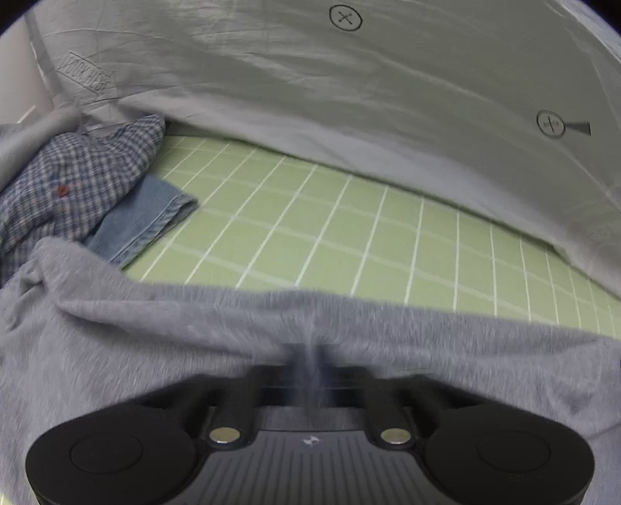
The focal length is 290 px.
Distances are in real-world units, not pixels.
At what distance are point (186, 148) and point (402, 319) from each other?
0.310 metres

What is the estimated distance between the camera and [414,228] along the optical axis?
0.238 metres

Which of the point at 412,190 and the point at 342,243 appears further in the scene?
the point at 412,190

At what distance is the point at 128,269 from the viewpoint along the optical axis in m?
0.200

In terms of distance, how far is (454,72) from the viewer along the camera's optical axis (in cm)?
16.1

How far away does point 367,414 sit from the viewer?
68 millimetres

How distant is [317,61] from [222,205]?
0.160m

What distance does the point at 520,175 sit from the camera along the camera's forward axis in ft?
0.667

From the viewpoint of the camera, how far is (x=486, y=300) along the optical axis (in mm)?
199

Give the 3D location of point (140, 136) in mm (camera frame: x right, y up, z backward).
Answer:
(-186, 163, -257)

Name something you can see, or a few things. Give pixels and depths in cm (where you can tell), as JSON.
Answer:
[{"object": "wrinkled white sheet", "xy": [349, 108], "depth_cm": 23.9}, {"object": "blue-and-white checked shirt", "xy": [77, 182], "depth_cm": 19.9}, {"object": "heather-grey knit garment", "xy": [155, 334]}]

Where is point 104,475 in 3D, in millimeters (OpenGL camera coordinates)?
(-41, -40, -39)

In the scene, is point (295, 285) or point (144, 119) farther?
point (144, 119)

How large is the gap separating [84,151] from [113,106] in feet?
0.557

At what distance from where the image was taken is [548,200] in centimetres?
20.4

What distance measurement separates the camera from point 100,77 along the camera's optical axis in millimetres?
268

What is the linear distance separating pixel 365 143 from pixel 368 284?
0.152 m

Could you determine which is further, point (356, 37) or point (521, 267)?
point (521, 267)
